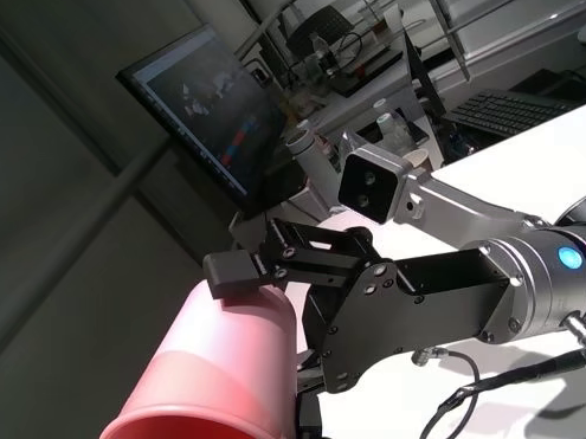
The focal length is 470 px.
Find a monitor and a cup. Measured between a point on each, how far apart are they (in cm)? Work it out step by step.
Monitor: at (197, 89), depth ≈ 111.5 cm
Cup: at (216, 385), depth ≈ 13.8 cm
Difference in the image plane ≈ 50.9 cm
Depth difference = 111.5 - 13.8 = 97.7 cm
Total distance = √(difference in the image plane² + depth difference²) = √(50.9² + 97.7²) = 110.2 cm
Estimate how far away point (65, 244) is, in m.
0.818
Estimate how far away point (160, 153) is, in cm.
120.5
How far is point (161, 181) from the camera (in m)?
1.513
